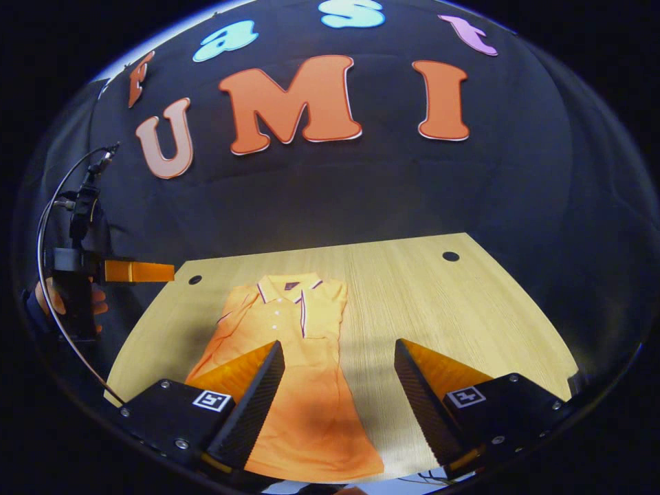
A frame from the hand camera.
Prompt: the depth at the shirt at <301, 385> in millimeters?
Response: The shirt at <301, 385> sits about 300 millimeters away.

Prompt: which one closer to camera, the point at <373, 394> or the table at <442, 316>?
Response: It looks like the point at <373, 394> is nearer.

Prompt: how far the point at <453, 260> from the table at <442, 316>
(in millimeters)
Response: Straight line: 239 millimeters.

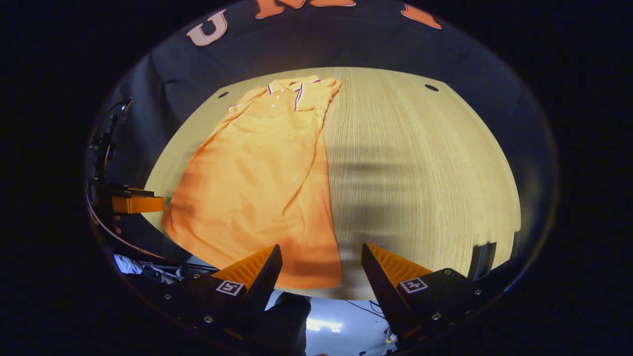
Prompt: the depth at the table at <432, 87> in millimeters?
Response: The table at <432, 87> sits about 346 millimeters away.

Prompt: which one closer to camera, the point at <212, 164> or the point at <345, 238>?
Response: It looks like the point at <345, 238> is nearer.

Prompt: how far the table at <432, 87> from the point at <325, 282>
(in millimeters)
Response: Straight line: 671 millimeters.

